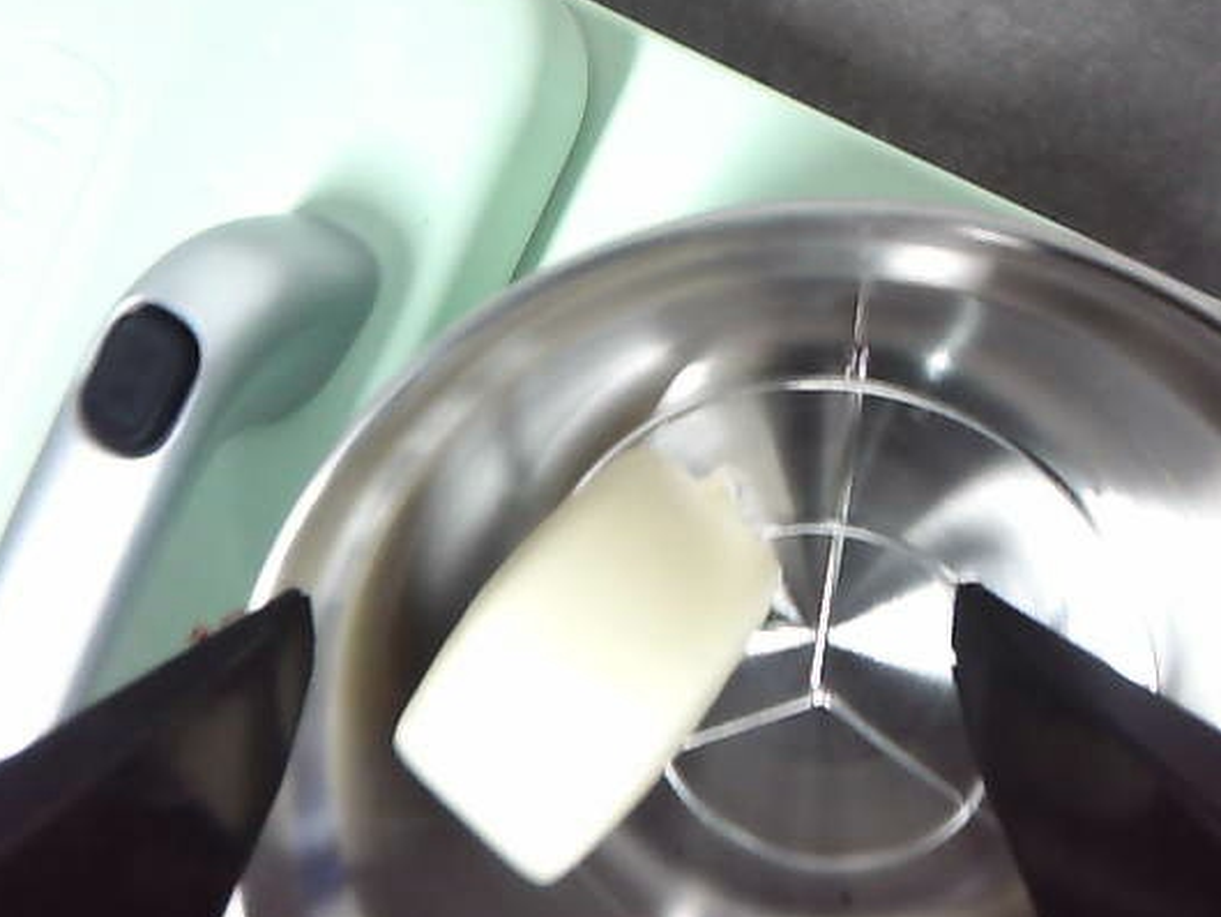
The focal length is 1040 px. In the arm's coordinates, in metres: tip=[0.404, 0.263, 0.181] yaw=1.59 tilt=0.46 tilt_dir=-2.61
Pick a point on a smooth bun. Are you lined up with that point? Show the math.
Smooth bun: pixel (588, 667)
Where the gripper would land: (669, 594)
Error right in the picture: about -0.010 m
Error up in the picture: about -0.010 m
Picture right, in the arm's axes = (cos(yaw), sin(yaw)) = (cos(1.59), sin(1.59)) = (-0.019, 1.000)
Picture up, in the arm's axes = (-sin(yaw), cos(yaw)) = (-1.000, -0.019)
Move = error right * picture right + error up * picture up = -0.010 * (-0.019, 1.000) + (-0.010) * (-1.000, -0.019) = (0.010, -0.010) m
Target = tip + move = (0.404, 0.263) + (0.010, -0.010) = (0.414, 0.253) m
Length of the move = sqrt(0.010^2 + (-0.010)^2) = 0.014 m
Lined up (within 0.02 m)? 0.014 < 0.02, so yes
